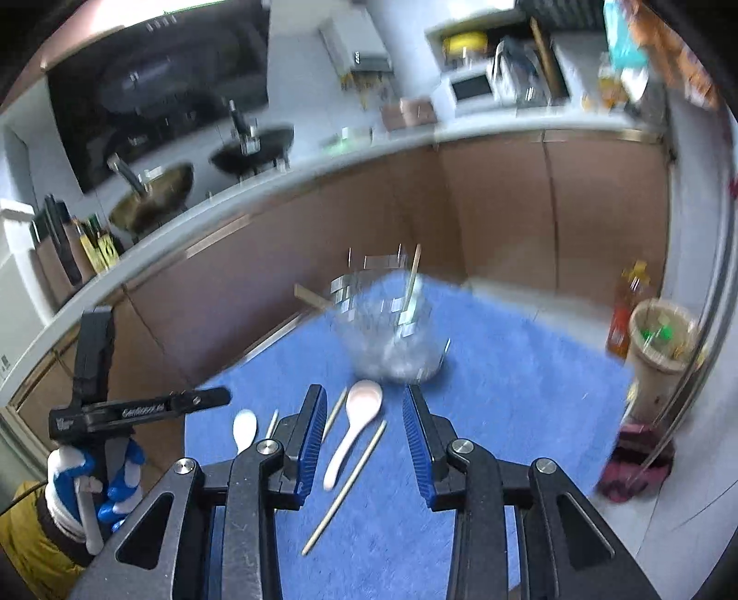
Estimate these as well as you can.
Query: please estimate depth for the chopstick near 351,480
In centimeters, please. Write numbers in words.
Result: twenty-nine centimetres
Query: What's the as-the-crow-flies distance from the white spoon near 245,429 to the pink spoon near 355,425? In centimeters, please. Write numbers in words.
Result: nineteen centimetres
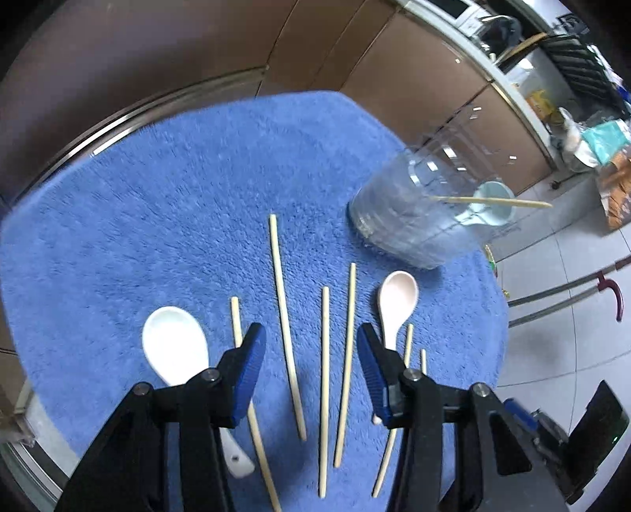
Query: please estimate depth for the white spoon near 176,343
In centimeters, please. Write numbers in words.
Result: thirteen centimetres
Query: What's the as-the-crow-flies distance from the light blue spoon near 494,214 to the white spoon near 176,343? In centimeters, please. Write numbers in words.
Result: twenty-eight centimetres
